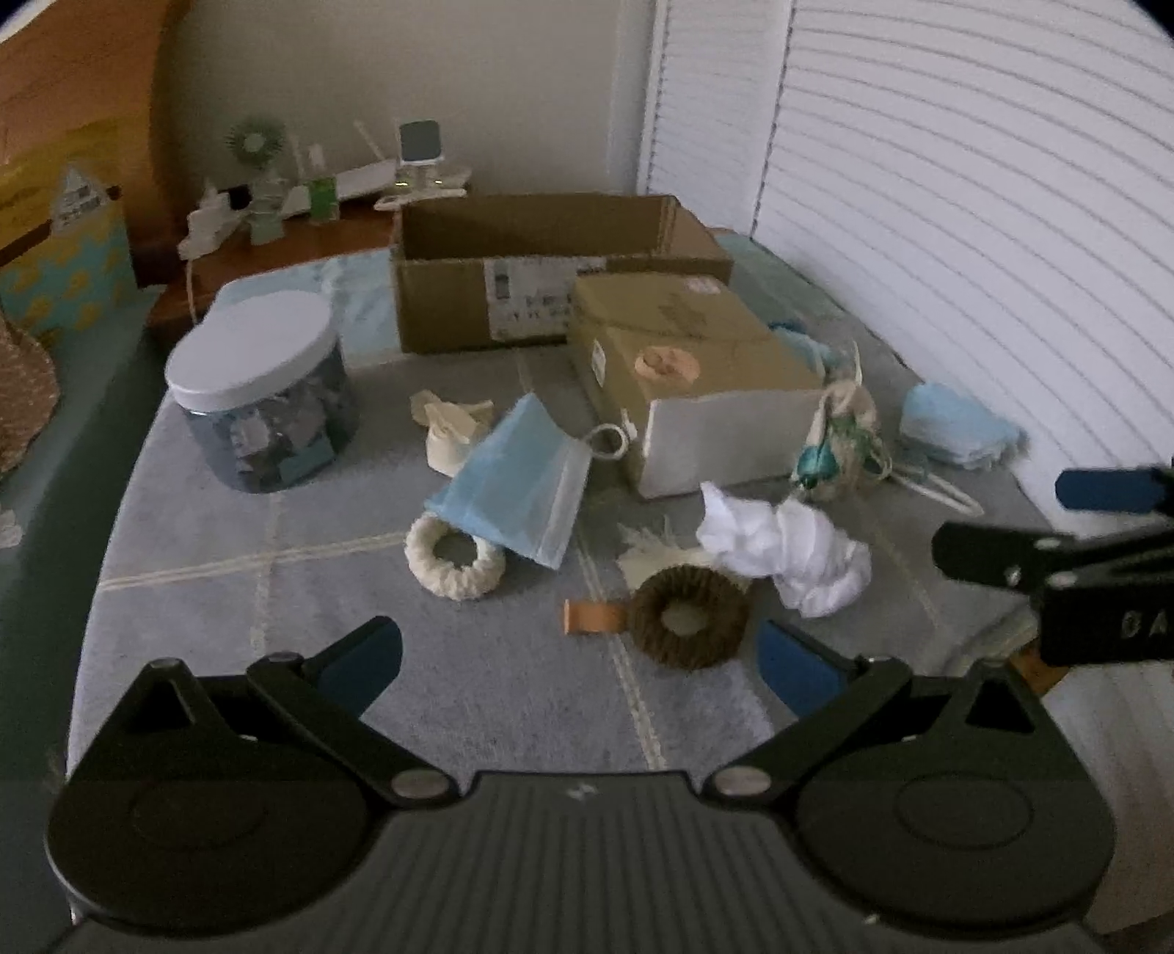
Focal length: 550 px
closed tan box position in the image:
(690, 375)
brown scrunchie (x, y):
(687, 617)
